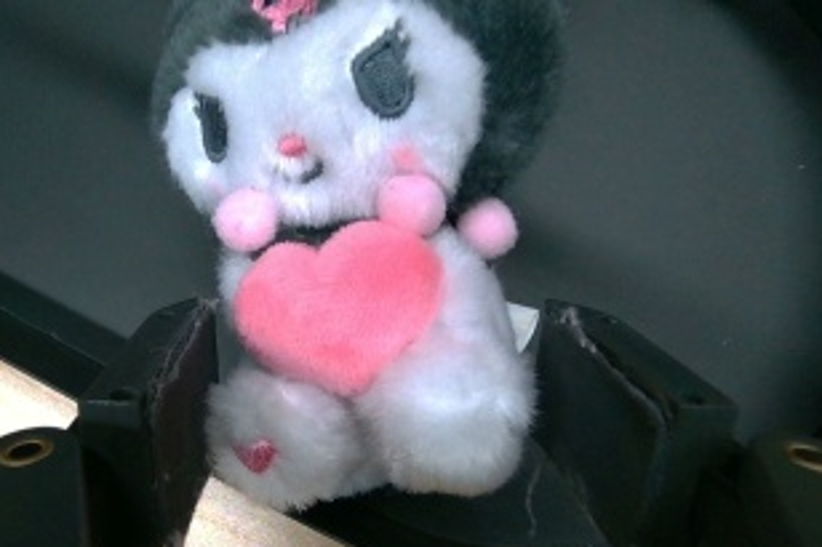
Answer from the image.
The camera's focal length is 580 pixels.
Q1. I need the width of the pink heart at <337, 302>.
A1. 2 centimetres

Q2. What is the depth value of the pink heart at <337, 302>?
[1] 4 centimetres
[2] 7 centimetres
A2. 2

